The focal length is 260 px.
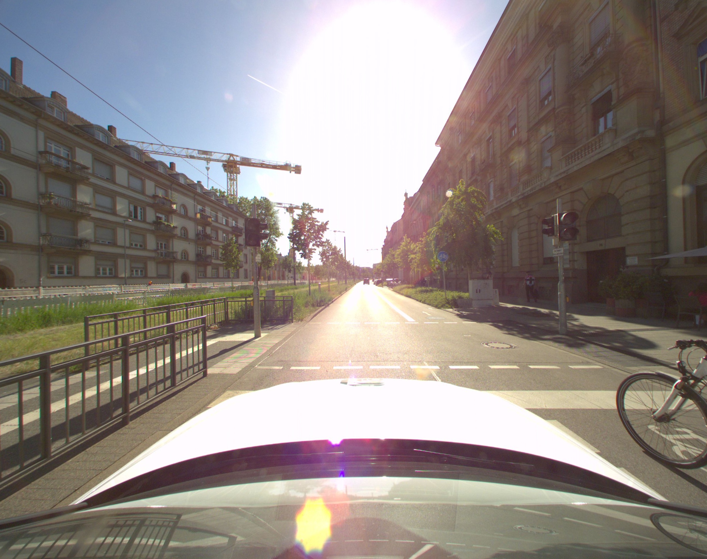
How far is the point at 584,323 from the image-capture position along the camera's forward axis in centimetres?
825

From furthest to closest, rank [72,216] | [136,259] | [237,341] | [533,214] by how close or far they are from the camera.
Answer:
[136,259], [72,216], [533,214], [237,341]

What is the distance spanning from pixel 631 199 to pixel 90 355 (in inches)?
680

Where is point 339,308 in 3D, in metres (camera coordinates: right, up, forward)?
(-1.04, -1.61, 14.44)

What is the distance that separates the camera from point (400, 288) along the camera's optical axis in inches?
1297

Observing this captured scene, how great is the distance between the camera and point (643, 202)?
9.66 metres

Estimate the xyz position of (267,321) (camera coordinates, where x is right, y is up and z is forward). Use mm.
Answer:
(-3342, -1566, 9756)

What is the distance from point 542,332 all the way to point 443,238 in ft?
32.2

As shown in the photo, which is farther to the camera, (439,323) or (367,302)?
(367,302)

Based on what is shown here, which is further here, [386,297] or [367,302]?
[386,297]

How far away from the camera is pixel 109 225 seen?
2628 cm

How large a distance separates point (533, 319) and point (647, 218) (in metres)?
5.58

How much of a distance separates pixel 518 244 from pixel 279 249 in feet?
199

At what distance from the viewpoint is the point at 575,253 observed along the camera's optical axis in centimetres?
1302

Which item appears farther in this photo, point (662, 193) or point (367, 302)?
point (367, 302)

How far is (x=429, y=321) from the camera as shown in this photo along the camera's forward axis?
955cm

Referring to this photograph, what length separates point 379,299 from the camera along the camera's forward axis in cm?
2051

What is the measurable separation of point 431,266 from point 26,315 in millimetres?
26129

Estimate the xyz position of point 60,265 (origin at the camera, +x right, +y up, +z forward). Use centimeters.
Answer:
(-2495, 101, 2220)

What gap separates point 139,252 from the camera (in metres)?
29.6

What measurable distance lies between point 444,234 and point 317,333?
38.2 feet

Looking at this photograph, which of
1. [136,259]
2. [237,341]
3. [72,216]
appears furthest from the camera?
[136,259]

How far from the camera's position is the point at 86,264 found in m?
23.9
